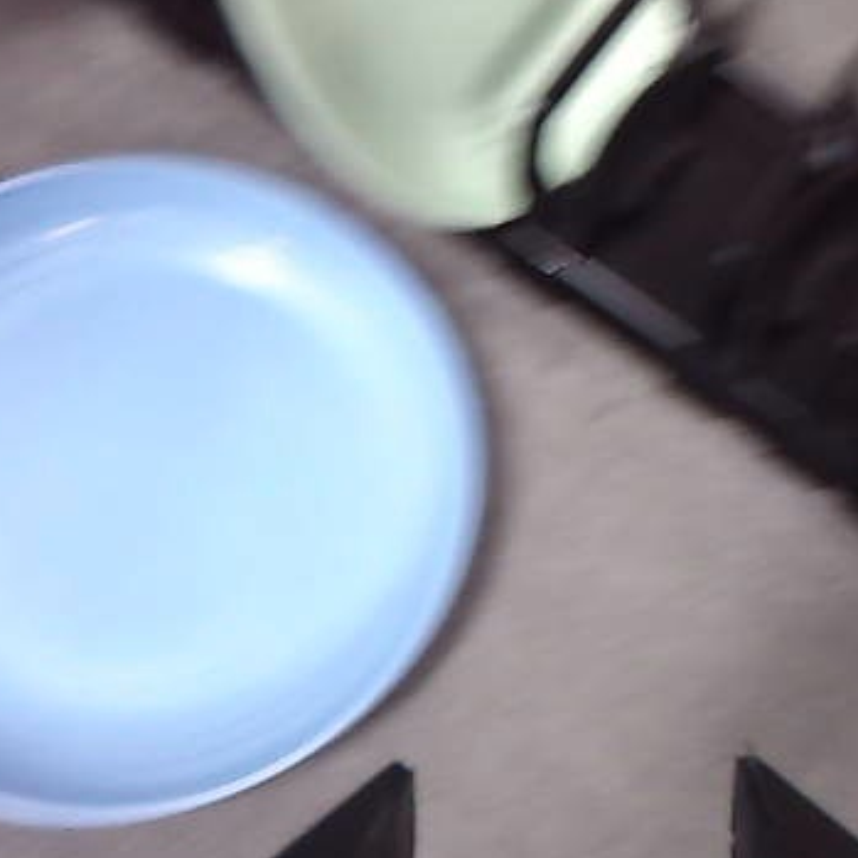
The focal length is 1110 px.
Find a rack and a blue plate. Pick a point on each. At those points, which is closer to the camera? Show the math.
Rack: at (822, 315), depth ~ 38.9 cm
Blue plate: at (119, 475), depth ~ 34.7 cm
Comparison: 34.7 < 38.9
Closer to the camera: blue plate
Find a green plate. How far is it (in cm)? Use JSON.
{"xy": [429, 57], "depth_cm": 35.2}
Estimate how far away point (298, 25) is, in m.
0.296
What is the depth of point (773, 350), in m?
0.380
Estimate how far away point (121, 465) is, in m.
0.348
